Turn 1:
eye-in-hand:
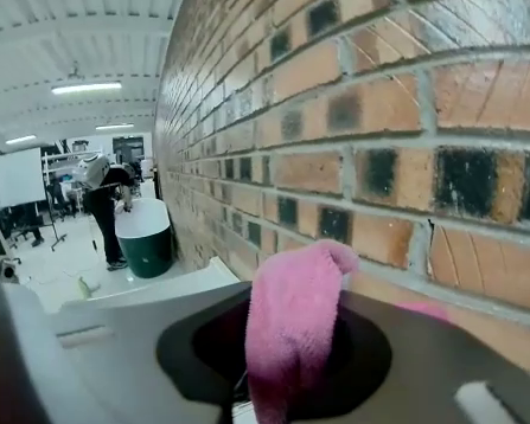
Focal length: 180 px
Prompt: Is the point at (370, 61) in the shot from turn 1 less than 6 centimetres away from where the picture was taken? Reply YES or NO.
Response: NO.

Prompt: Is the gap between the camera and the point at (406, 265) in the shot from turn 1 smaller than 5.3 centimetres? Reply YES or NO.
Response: NO.

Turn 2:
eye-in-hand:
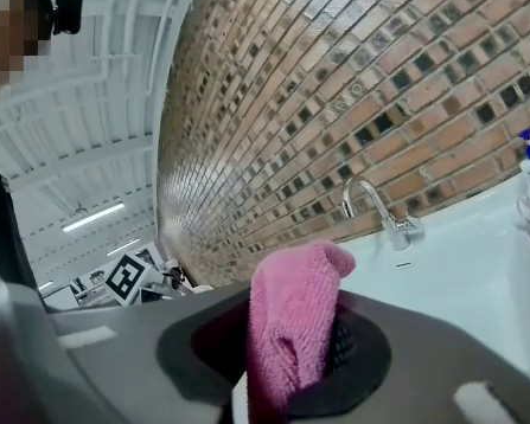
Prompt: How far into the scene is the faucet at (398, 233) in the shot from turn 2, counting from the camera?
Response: I'd say 41.7 centimetres.

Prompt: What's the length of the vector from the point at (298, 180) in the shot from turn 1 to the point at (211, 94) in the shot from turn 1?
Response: Approximately 38.4 centimetres.

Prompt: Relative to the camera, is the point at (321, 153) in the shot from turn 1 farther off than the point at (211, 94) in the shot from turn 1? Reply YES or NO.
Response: NO.

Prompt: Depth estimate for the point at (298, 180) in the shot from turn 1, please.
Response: The point at (298, 180) in the shot from turn 1 sits about 22.2 centimetres away.

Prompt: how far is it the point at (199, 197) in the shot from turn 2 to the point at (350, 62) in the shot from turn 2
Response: Straight line: 141.2 centimetres.

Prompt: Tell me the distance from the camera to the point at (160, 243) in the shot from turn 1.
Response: Looks like 181.4 centimetres.

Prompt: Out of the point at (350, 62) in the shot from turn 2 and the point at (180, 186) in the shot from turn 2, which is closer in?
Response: The point at (350, 62) in the shot from turn 2 is the nearer one.

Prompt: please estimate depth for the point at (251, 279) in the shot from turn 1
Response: 41.0 centimetres or so.

